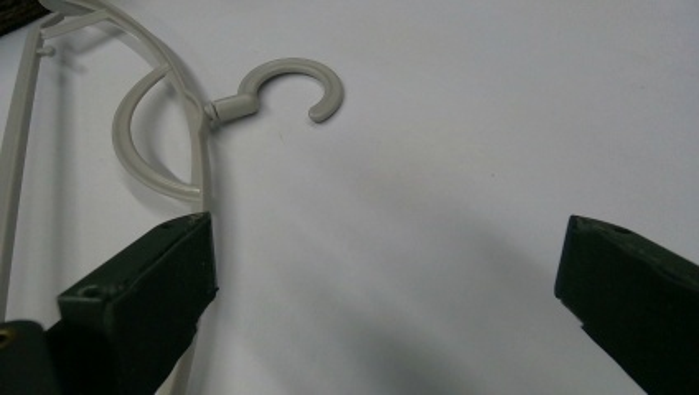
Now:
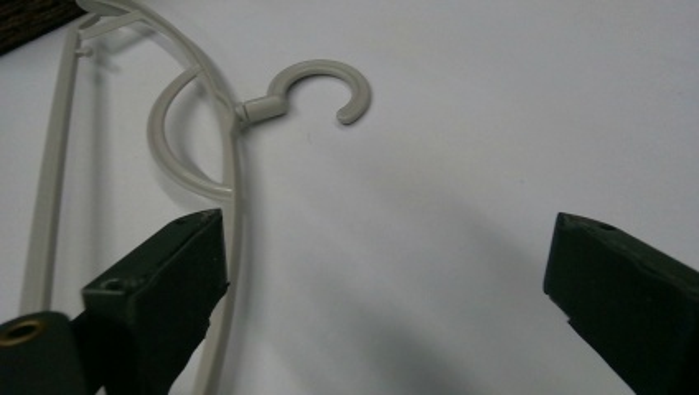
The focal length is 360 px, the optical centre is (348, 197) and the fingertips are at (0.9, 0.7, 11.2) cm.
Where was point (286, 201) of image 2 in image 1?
[257, 200]
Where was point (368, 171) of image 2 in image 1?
[342, 169]
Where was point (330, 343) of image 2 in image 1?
[308, 342]
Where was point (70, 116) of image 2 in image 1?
[31, 117]
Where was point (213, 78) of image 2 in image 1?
[182, 77]
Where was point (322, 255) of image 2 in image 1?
[297, 255]
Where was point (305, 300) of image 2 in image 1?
[280, 300]
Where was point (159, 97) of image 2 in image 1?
[125, 98]
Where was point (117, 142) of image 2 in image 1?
[82, 144]
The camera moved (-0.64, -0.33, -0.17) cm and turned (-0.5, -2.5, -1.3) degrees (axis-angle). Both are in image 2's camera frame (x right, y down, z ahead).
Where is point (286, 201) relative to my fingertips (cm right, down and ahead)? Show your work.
Match in image 1: (257, 200)
Lens distortion: small
Corrected for the turn = (257, 200) rotated by (0.5, 2.5, 1.3) degrees = (274, 195)
Disparity in x = 274 - 286 = -12 px
Pixels from centre = 274 - 348 = -74 px
Depth = (focal length × move right - pixels from centre × move ahead) / disparity = (360 × (-0.64) - (-74) × (-0.17)) / (-12) = (-230.4 - 12.58) / (-12) = -242.98 / (-12) = 20.2 cm
Right of the camera = (x - centre x) × depth / focal length = (286 - 348) × 20.2 / 360 = -3.5 cm
Down from the camera = (y - centre y) × depth / focal length = (201 - 197) × 20.2 / 360 = 0.2 cm
Offset = (right, down, depth) - fingertips = (-3.5, 0.2, 20.2) - (0.9, 0.7, 11.2) = (-4.4, -0.5, 9.0) cm
If I closed now, would that point be between the fingertips? no
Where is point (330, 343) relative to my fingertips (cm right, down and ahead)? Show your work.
Match in image 1: (308, 342)
Lens distortion: small
Corrected for the turn = (308, 342) rotated by (0.5, 2.5, 1.3) degrees = (321, 337)
Disparity in x = 321 - 330 = -9 px, too small to triangulate
Depth by eye ≈ 15.2 cm
Right of the camera = (x - centre x) × depth / focal length = (330 - 348) × 15.2 / 360 = -0.8 cm
Down from the camera = (y - centre y) × depth / focal length = (343 - 197) × 15.2 / 360 = 6.2 cm
Offset = (right, down, depth) - fingertips = (-0.8, 6.2, 15.2) - (0.9, 0.7, 11.2) = (-1.7, 5.5, 4.0) cm
If I closed now, would that point be between the fingertips? no
